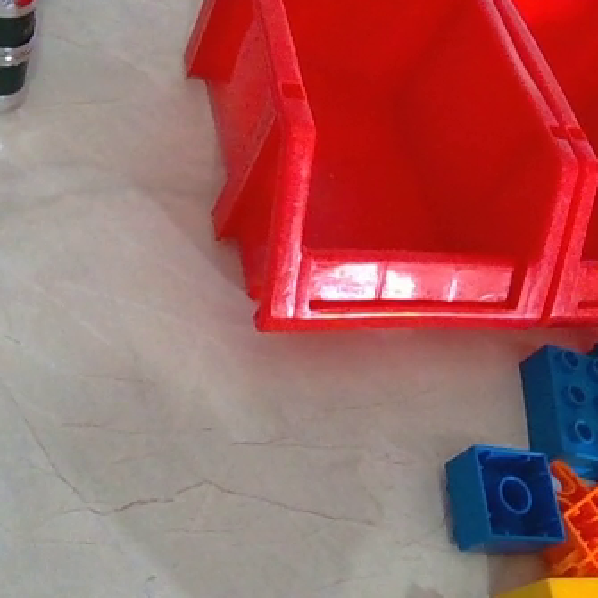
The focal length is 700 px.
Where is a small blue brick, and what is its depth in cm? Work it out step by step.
Pixel: (500, 488)
Opposite edges: (448, 499), (556, 499)
Size in pixels = 556 - 448 = 108 px
Actual size ≈ 3.7 cm
Depth = focal length · actual size / size in pixels = 700 · 3.7 / 108 = 24.0 cm
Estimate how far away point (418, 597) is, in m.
0.230
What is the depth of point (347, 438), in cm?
25.2
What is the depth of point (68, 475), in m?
0.207
